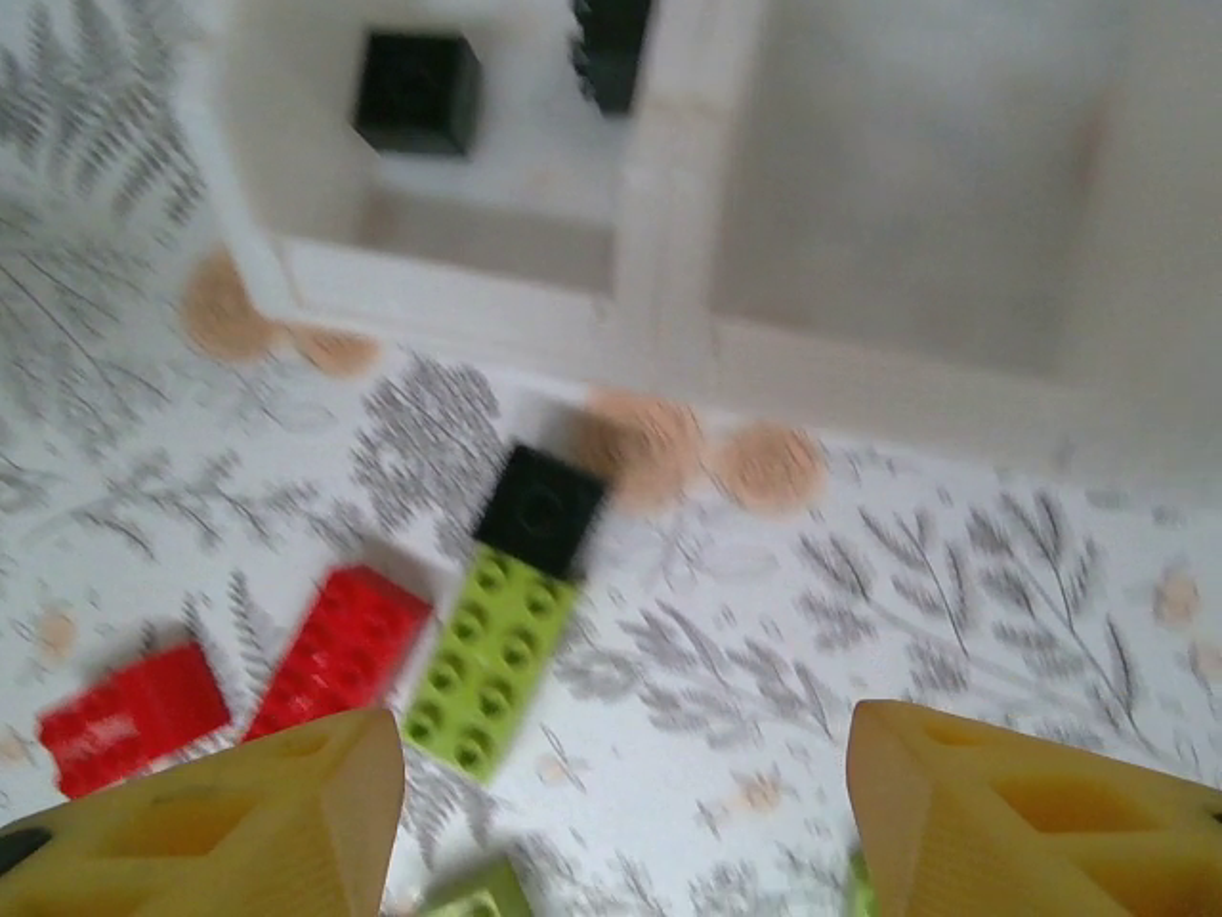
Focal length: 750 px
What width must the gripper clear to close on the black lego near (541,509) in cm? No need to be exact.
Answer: 3 cm
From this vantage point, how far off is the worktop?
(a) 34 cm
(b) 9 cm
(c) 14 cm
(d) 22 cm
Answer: (d)
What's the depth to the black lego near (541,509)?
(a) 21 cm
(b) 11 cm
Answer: (a)
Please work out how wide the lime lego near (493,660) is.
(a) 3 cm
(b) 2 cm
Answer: (a)
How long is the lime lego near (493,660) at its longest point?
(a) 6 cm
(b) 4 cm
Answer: (a)
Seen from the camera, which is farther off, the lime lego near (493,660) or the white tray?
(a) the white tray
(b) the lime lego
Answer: (b)
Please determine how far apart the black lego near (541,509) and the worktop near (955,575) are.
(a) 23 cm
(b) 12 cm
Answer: (b)
